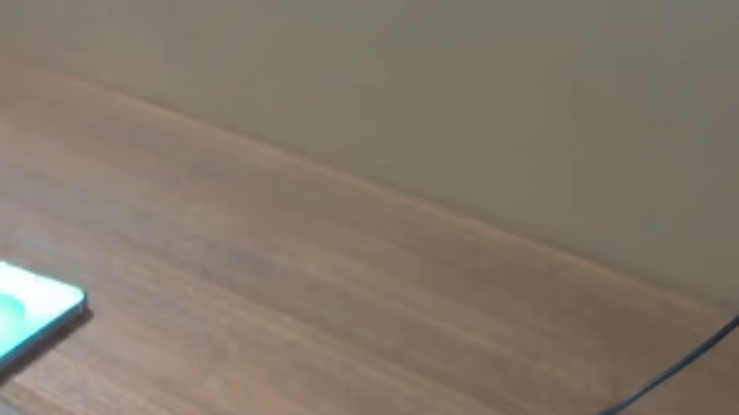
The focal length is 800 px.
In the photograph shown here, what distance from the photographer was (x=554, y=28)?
590 millimetres

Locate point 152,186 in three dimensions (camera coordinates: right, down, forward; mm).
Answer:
(-165, -16, 602)

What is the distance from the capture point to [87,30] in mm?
781

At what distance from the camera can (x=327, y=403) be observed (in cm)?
40.9

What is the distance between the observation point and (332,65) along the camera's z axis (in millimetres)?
677

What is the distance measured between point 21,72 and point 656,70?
58.9 centimetres

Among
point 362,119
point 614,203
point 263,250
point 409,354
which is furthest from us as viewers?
point 362,119

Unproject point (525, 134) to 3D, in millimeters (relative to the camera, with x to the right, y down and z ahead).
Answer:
(120, -56, 624)

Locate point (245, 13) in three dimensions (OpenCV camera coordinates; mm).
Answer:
(-108, -170, 697)

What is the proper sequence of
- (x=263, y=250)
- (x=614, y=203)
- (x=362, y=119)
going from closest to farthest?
(x=263, y=250) < (x=614, y=203) < (x=362, y=119)

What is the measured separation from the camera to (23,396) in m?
0.37

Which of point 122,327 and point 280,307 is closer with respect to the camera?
point 122,327

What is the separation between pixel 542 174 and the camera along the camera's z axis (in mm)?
627

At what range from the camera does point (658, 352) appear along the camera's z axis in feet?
1.69

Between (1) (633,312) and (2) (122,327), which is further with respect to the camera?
(1) (633,312)

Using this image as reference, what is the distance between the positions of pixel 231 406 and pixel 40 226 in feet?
0.69

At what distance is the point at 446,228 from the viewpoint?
0.63 metres

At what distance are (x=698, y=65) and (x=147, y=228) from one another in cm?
39.4

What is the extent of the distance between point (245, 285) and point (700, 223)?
331 millimetres

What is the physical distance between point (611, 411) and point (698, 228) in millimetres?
200

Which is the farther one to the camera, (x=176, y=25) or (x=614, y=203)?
(x=176, y=25)

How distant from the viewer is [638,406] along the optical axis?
0.46 m

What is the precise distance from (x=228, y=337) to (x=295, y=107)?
0.30 m
